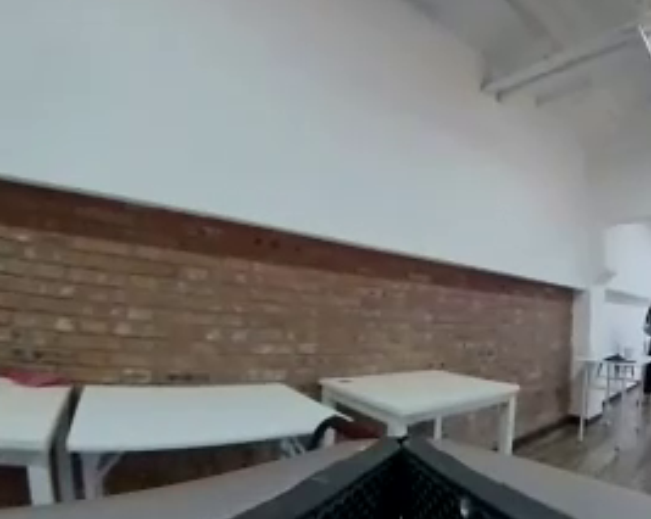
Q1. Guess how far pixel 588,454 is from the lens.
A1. 2170mm

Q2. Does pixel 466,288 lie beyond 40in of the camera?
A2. yep

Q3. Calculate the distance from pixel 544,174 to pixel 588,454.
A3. 2330mm

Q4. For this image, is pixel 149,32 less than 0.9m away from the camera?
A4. nope

